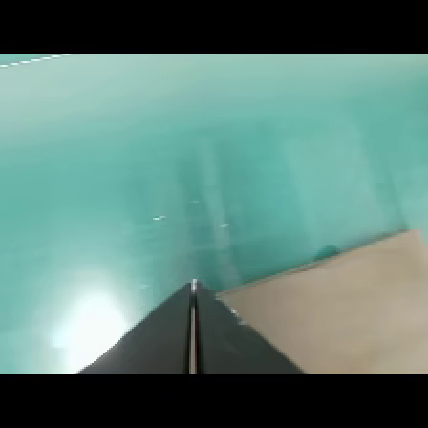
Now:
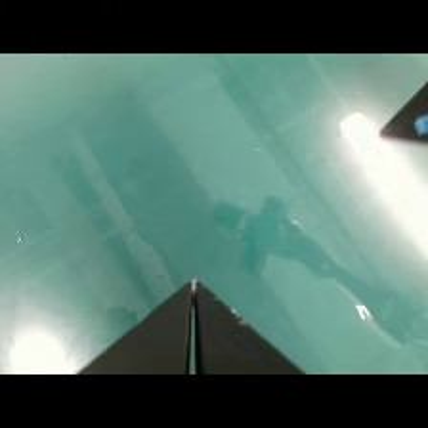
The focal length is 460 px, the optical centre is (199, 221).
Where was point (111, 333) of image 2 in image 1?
[285, 336]
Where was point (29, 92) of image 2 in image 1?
[275, 103]
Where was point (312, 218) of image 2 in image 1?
out of view
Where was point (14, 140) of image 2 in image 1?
[251, 140]
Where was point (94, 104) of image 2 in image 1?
[328, 130]
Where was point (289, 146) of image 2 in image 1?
out of view
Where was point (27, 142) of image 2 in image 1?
[262, 145]
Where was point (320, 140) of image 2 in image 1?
out of view
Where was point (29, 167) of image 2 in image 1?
[257, 166]
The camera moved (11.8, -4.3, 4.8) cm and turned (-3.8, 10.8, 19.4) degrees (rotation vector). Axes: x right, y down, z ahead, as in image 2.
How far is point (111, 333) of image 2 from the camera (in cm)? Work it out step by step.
Same point in image 1: (285, 336)
Lens distortion: small
Without the rotation = (285, 336) rotated by (3.8, -10.8, -19.4) degrees = (225, 283)
Parallax in x = 225 - 111 = 114 px
Pixels from centre = 225 - 199 = 26 px
Depth = (focal length · move right - pixels from centre · move ahead) / parallax = (460 · 11.8 - 26 · 4.8) / 114 = (5428 - 124.8) / 114 = 5303.2 / 114 = 46.5 cm
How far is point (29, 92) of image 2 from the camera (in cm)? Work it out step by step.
Same point in image 1: (275, 103)
Lens distortion: small
Without the rotation = (275, 103) rotated by (3.8, -10.8, -19.4) degrees = (141, 67)
Parallax in x = 141 - 29 = 112 px
Pixels from centre = 141 - 199 = -58 px
Depth = (focal length · move right - pixels from centre · move ahead) / parallax = (460 · 11.8 - (-58) · 4.8) / 112 = (5428 - (-278.4)) / 112 = 5706.4 / 112 = 50.9 cm
